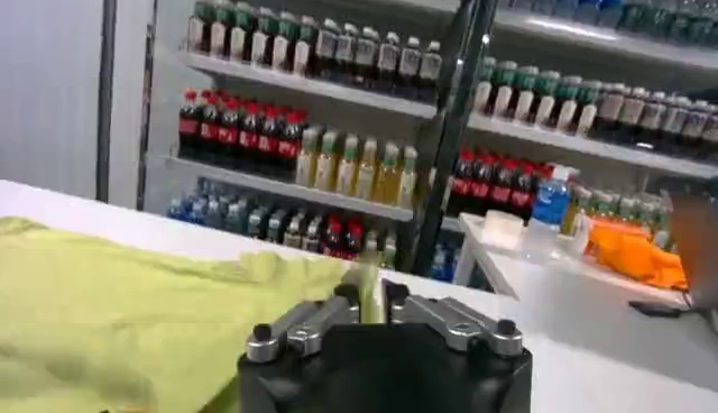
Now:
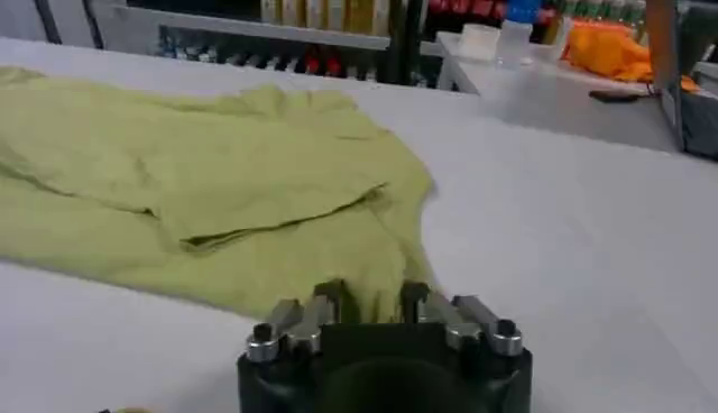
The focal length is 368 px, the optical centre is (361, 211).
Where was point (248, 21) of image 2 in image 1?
[281, 182]
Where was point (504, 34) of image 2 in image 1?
[531, 229]
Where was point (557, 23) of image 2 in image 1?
[573, 215]
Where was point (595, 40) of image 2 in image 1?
[620, 242]
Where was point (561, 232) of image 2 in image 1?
out of view
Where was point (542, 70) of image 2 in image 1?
[569, 266]
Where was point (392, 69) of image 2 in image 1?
[412, 238]
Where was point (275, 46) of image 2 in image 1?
[301, 204]
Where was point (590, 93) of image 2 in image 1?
[629, 303]
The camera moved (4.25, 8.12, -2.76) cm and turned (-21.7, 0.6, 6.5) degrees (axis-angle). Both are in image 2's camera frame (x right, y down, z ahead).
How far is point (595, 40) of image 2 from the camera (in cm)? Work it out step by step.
Match in image 1: (620, 242)
Lens distortion: small
With the camera's turn undone = (620, 242) rotated by (21.7, -0.6, -6.5) degrees = (623, 68)
Parallax in x = 623 - 595 = 28 px
Pixels from centre = 623 - 361 = 262 px
Depth = (focal length * move right - pixels from centre * move ahead) / parallax = (368 * 4.25 - 262 * (-2.76)) / 28 = (1564 - (-723.12)) / 28 = 2287.12 / 28 = 81.7 cm
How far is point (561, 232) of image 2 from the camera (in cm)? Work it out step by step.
Match in image 1: out of view, so can't triangulate
Estimated depth: about 31.5 cm
